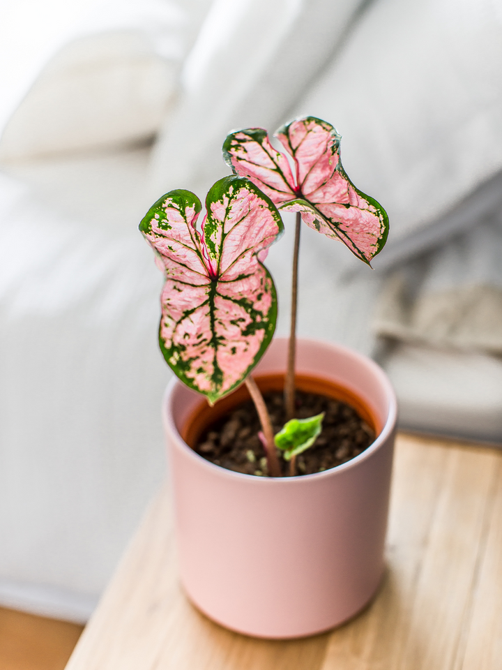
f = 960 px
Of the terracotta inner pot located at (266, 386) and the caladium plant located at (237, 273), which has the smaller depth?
caladium plant
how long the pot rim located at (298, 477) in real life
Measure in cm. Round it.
13
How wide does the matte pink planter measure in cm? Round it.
13
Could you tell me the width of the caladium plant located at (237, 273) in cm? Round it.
14
